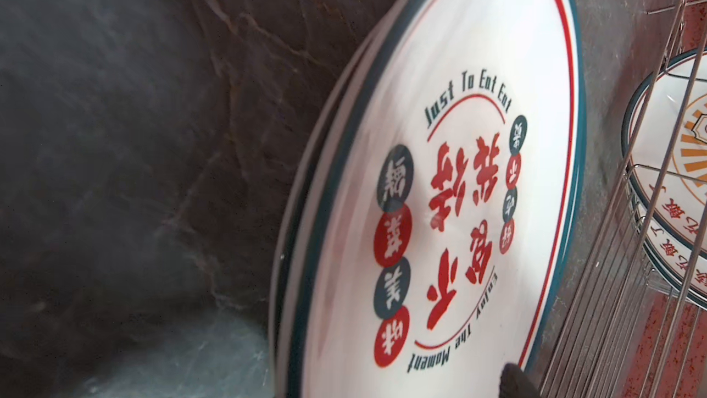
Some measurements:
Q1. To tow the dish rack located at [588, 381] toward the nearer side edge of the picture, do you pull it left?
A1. no

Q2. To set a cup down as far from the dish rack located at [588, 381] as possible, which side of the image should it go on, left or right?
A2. left

